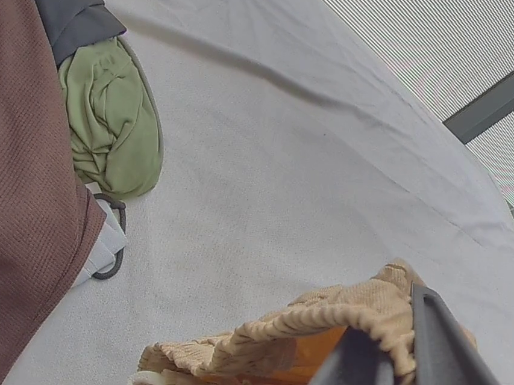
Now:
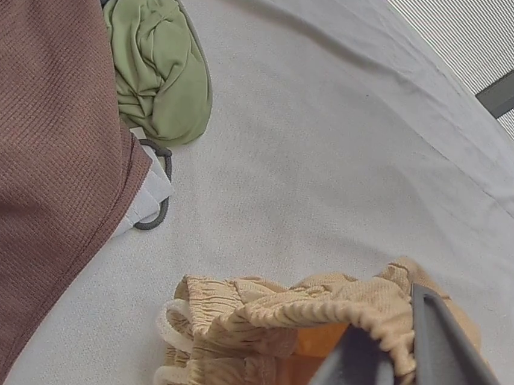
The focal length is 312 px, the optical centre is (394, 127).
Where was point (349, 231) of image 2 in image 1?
[301, 273]
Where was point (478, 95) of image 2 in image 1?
[446, 121]
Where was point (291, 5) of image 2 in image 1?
[248, 47]
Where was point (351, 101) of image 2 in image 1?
[307, 141]
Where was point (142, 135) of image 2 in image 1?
[97, 189]
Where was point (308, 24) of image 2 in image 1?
[264, 66]
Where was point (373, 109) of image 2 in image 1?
[330, 148]
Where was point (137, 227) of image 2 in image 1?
[94, 277]
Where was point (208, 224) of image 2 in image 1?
[160, 272]
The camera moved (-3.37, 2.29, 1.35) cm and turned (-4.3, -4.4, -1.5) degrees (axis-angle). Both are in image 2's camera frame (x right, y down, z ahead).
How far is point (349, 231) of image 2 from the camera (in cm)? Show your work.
Match in image 1: (301, 273)
Lens distortion: too large to triangulate
Depth ≈ 31.9 cm
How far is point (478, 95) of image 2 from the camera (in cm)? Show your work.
Match in image 1: (446, 121)
Lens distortion: small
Corrected for the turn = (446, 121) rotated by (4.3, 4.4, 1.5) degrees = (472, 99)
Shift in x = 472 - 478 = -6 px, too small to triangulate
Depth ≈ 156.5 cm
